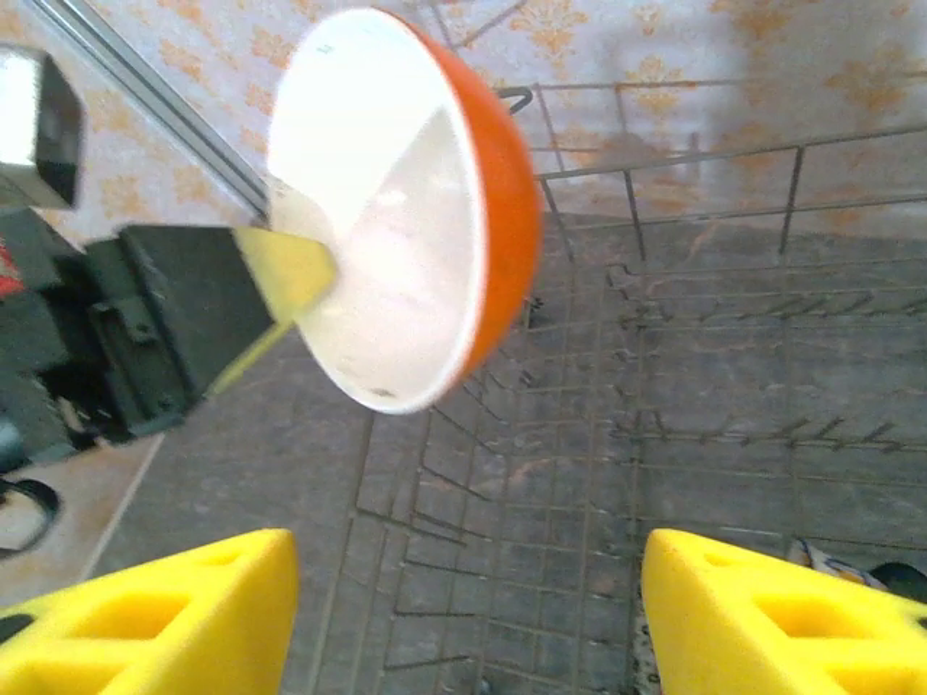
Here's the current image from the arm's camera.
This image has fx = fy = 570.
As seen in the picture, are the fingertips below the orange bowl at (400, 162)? yes
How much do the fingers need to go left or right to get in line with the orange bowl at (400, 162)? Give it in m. 0.026 m left
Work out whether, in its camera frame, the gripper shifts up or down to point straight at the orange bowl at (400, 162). up
